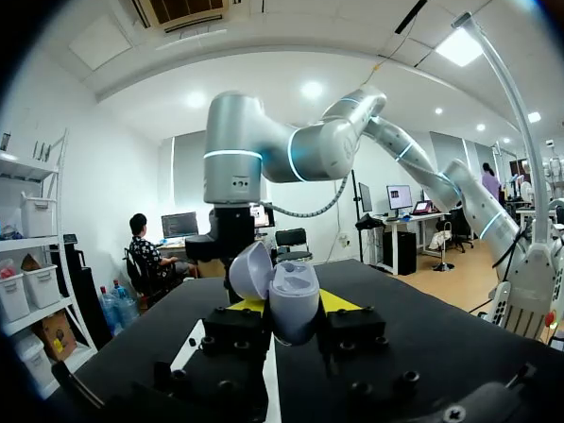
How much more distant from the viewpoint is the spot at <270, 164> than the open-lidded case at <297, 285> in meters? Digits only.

0.23

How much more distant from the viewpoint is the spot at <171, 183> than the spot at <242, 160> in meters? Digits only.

2.63

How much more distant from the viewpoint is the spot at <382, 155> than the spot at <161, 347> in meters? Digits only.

2.67

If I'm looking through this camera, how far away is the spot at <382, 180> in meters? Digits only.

2.90

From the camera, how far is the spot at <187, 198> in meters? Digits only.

2.91

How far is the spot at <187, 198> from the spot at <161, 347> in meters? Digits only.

2.99

